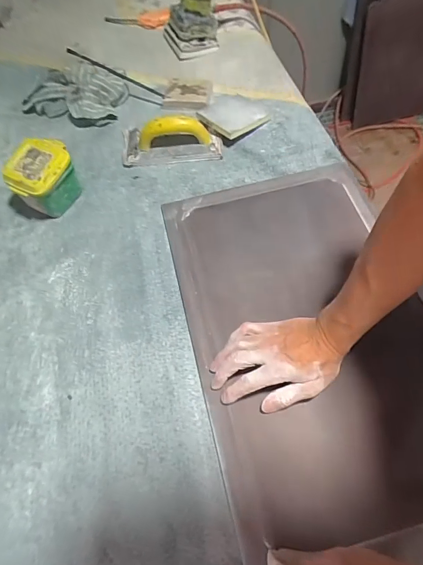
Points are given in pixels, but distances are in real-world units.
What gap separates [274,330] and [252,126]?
43.5 cm

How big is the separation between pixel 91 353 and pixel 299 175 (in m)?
0.461

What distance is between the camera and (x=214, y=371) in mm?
501

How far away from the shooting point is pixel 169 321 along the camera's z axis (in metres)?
0.562

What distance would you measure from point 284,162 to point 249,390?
439mm

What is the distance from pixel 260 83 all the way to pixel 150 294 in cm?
53.9

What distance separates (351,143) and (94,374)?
5.377 ft

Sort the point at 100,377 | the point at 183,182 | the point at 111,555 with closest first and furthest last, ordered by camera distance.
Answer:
the point at 111,555
the point at 100,377
the point at 183,182

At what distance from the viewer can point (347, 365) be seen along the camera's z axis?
49.3 centimetres

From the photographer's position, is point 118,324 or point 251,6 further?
point 251,6

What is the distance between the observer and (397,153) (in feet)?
5.720

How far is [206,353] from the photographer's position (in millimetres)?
533

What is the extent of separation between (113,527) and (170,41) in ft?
3.144

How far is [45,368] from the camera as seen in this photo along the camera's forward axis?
1.773 ft

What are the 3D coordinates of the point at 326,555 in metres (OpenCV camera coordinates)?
(0.111, 0.263, 0.359)

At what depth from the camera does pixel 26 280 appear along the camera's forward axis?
2.016ft

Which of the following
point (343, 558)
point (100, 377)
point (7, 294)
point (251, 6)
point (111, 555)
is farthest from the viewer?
point (251, 6)

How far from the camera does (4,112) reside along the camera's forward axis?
2.742 ft

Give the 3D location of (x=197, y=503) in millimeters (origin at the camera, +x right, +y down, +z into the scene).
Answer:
(-17, 265, 447)

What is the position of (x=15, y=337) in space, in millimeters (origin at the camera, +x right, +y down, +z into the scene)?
(-298, 84, 567)

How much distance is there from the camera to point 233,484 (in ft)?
1.454

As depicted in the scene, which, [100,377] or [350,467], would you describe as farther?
[100,377]

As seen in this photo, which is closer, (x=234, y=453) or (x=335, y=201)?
(x=234, y=453)
